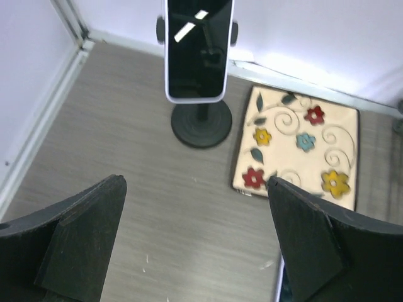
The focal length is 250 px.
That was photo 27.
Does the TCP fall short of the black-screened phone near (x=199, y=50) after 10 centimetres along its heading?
yes
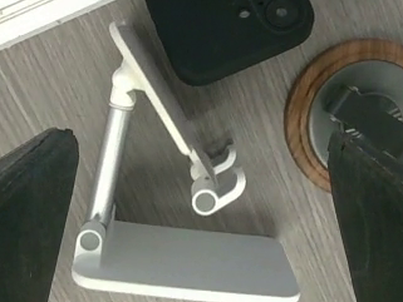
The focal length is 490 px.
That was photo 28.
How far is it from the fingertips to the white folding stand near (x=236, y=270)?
~12.2 centimetres
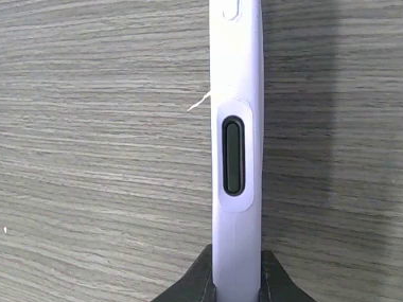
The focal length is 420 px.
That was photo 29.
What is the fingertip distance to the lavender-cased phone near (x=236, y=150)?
~6.2 centimetres
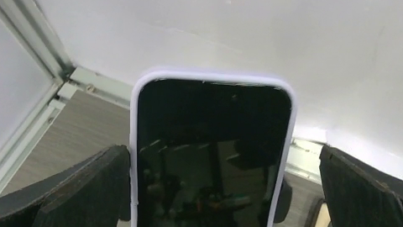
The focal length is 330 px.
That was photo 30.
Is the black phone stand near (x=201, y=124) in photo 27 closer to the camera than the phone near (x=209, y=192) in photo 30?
no
